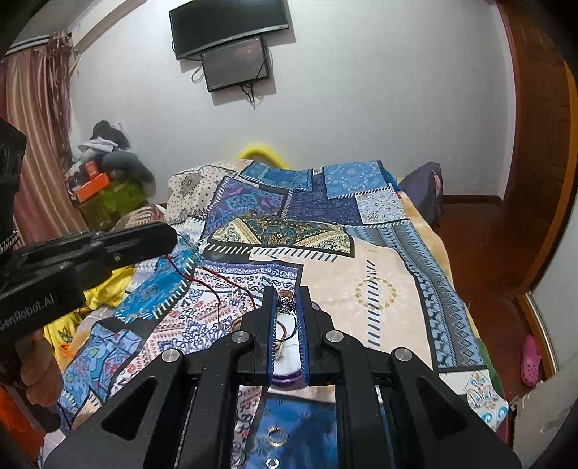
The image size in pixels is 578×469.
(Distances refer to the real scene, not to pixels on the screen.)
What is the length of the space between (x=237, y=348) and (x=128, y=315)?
0.332 metres

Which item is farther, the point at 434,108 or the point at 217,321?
the point at 434,108

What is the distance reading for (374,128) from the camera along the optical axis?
3.957 feet

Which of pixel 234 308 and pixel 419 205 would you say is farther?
pixel 419 205

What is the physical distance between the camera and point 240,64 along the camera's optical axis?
1.003 m

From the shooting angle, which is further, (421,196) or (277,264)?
(421,196)

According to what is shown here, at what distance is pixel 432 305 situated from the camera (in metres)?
0.228

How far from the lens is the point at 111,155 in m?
1.231

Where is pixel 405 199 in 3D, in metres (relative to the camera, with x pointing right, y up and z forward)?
(0.360, 0.114, 0.573)

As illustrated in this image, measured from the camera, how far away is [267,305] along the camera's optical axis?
10.1 centimetres

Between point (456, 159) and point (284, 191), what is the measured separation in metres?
1.428

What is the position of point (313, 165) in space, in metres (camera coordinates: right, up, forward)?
(0.207, 0.487, 1.420)

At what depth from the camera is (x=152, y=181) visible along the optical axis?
161.2 centimetres

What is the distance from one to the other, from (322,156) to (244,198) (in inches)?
37.22

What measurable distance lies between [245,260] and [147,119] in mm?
1650

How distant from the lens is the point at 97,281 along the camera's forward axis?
0.067 metres

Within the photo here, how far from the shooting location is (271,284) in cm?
31.1
